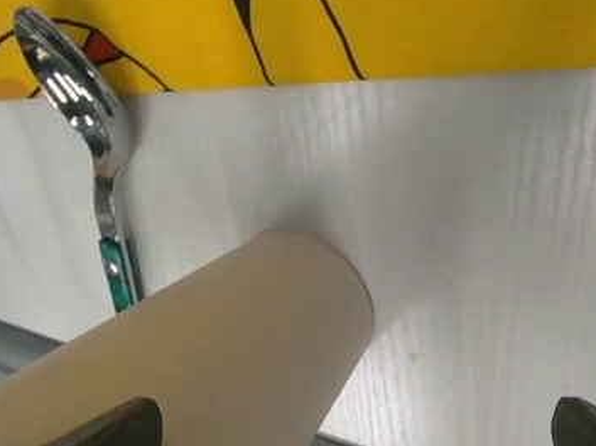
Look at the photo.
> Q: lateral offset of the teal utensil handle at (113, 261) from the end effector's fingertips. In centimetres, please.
Left: 10.7 cm.
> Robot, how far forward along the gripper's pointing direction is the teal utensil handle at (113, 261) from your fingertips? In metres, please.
0.122 m.
